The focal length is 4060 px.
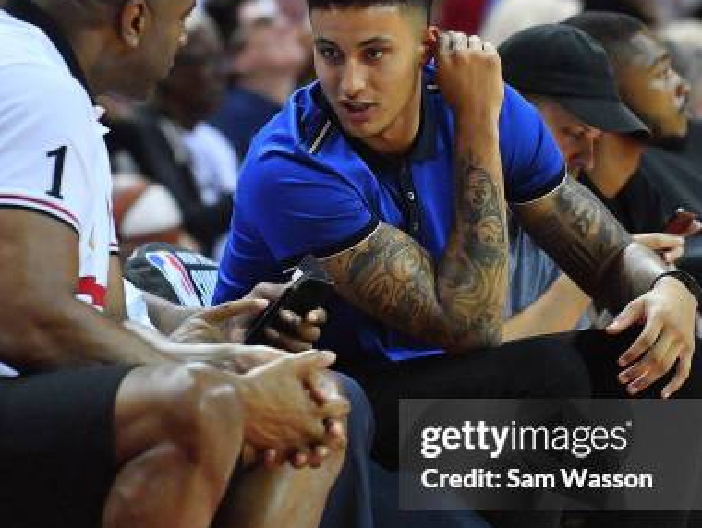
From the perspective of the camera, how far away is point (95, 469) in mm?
6055

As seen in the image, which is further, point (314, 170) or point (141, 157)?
point (141, 157)

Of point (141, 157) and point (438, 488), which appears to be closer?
point (438, 488)

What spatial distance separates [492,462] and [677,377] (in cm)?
40

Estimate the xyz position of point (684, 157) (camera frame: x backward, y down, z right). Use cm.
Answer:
(-1189, -31, 98)

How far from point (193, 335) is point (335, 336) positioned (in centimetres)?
91

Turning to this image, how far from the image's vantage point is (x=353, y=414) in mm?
6916

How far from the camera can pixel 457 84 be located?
793 cm

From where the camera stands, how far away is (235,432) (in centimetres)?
600

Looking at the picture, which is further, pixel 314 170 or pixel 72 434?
pixel 314 170

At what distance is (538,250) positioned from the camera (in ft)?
30.6

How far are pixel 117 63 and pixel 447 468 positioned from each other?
4.06ft

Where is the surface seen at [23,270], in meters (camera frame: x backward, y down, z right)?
(-6.10, 0.01, -0.49)

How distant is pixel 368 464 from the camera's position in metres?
7.14

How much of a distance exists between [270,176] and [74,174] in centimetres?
168

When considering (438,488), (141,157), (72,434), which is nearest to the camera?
(72,434)

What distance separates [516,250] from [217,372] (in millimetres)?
3290

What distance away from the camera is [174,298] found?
8.90 meters

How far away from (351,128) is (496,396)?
683mm

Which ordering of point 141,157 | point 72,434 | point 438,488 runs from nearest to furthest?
point 72,434 → point 438,488 → point 141,157

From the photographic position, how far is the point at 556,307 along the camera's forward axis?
347 inches

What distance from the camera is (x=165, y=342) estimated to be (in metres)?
6.76

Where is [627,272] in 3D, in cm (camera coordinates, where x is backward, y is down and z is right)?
(-845, 2, 57)
